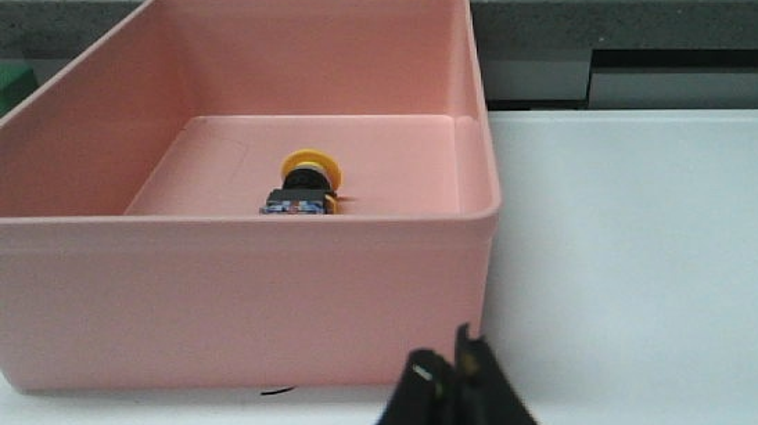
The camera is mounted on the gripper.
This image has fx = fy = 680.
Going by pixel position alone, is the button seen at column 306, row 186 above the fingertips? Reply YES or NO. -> YES
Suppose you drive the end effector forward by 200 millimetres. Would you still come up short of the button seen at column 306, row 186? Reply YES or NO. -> YES
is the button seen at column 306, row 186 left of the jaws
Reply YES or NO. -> YES
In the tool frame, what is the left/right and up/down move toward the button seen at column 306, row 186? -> left 87 millimetres / down 62 millimetres
